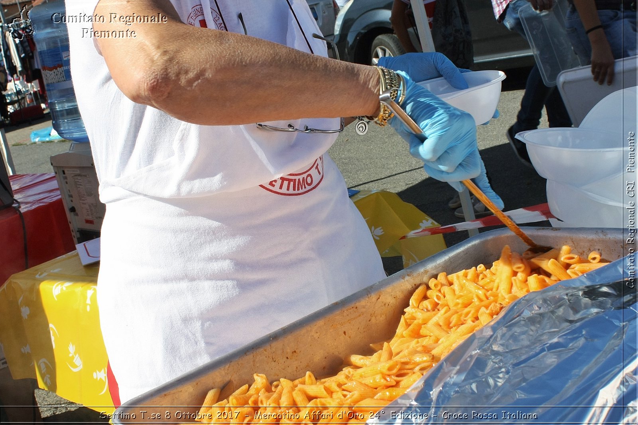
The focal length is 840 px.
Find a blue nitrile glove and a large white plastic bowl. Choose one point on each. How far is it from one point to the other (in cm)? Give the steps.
Blue nitrile glove: at (442, 138), depth ≈ 99.0 cm
Large white plastic bowl: at (575, 154), depth ≈ 122.2 cm
Offset across the image ≈ 22.9 cm
Depth offset = 122.2 - 99.0 = 23.2 cm
Total distance = √(offset across the image² + depth offset²) = √(22.9² + 23.2²) = 32.6 cm
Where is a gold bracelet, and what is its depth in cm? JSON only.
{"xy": [395, 93], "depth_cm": 98.6}
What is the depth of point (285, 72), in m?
0.919
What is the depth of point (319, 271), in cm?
112.9
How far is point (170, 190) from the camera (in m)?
1.021
